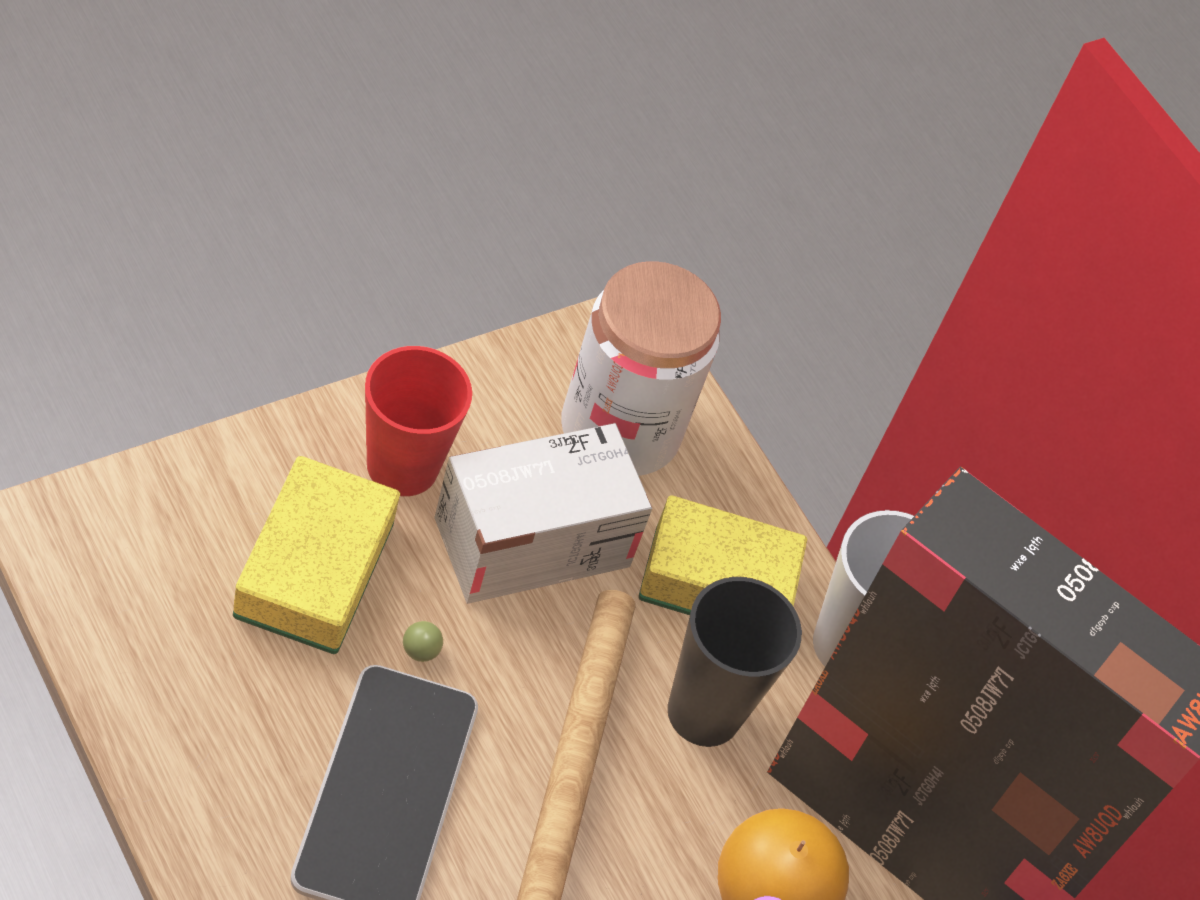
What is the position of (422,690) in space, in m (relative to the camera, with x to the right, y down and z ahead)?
(-0.109, 0.147, 1.379)

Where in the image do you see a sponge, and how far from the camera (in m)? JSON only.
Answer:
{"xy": [715, 553], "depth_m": 1.439}

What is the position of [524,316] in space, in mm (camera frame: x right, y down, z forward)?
(-91, -161, 2720)

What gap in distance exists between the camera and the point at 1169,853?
1.90 metres

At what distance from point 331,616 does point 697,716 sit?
231 millimetres

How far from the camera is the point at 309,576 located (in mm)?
1375

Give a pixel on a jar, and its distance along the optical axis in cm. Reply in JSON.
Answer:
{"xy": [645, 360], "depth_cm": 140.3}

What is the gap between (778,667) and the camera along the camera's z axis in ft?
4.32

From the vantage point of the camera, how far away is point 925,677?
1.23m

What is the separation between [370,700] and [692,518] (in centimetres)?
24.2

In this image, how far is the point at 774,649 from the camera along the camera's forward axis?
4.475ft

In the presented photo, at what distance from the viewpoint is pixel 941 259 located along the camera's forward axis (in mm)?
2902

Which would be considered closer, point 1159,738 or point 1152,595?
point 1159,738

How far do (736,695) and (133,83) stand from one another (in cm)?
173.0

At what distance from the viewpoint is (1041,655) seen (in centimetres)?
115.8

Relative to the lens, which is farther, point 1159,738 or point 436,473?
point 436,473

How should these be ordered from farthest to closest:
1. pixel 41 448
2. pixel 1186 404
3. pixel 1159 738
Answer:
pixel 41 448, pixel 1186 404, pixel 1159 738

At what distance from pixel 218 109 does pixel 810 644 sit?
1.59m

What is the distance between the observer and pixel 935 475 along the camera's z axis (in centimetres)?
203.3
